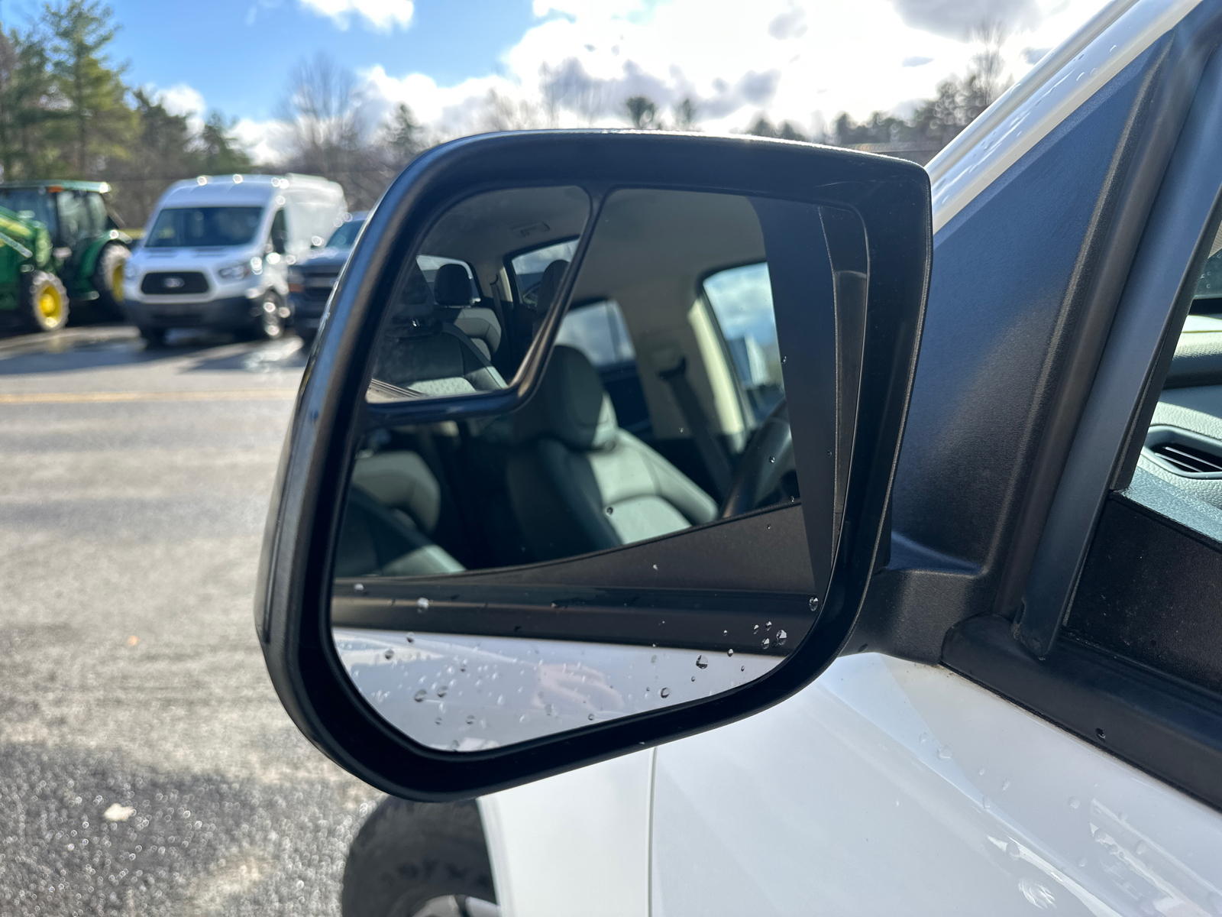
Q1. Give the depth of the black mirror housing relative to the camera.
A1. Approximately 493 mm.

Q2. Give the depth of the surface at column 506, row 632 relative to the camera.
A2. Approximately 539 mm.

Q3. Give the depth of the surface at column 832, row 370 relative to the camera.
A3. Approximately 491 mm.

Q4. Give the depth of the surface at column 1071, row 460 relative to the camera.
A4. Approximately 445 mm.

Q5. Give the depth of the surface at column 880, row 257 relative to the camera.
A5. Approximately 470 mm.

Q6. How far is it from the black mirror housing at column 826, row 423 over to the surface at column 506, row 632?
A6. Approximately 157 mm.

